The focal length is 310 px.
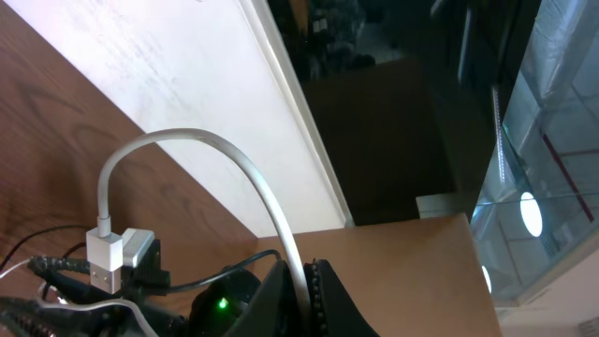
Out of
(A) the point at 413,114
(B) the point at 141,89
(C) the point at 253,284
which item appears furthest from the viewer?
(A) the point at 413,114

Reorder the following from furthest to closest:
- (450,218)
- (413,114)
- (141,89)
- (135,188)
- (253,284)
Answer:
(450,218)
(413,114)
(135,188)
(141,89)
(253,284)

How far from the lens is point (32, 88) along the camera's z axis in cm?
48.8

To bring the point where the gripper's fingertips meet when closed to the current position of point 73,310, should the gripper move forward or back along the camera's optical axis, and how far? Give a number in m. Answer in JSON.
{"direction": "forward", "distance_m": 0.162}

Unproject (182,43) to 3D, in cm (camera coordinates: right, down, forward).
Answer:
(-20.5, -21.5, 51.8)

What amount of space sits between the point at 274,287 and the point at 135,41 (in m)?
0.58

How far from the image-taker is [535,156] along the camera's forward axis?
2701 millimetres

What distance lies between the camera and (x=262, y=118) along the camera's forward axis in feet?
2.18

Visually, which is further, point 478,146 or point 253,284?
point 478,146

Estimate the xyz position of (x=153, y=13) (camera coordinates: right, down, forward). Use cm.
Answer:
(-23.5, -24.6, 47.7)

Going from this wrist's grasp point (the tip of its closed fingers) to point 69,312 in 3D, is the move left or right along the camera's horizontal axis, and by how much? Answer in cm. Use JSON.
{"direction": "left", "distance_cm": 19.5}

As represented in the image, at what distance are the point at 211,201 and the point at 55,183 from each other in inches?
18.27

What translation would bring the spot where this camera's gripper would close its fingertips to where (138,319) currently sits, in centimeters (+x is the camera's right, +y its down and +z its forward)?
(-14.6, 10.3, 17.7)

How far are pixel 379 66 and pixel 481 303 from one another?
72.2 centimetres

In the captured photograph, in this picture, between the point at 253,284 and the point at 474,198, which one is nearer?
the point at 253,284

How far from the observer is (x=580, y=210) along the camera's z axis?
250.0cm

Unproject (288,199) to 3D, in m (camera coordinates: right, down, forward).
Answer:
(-0.041, 0.097, 0.961)

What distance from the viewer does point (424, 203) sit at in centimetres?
105.9

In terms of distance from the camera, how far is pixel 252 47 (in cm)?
52.1

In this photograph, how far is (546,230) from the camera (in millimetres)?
2850

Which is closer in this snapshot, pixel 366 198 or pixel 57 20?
pixel 57 20

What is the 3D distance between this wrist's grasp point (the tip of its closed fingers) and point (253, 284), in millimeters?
244

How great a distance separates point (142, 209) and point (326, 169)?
46.0cm

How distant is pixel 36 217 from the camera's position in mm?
466

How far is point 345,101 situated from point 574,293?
209.7 centimetres

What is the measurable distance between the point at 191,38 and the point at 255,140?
0.28 meters

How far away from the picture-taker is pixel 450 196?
3.343 feet
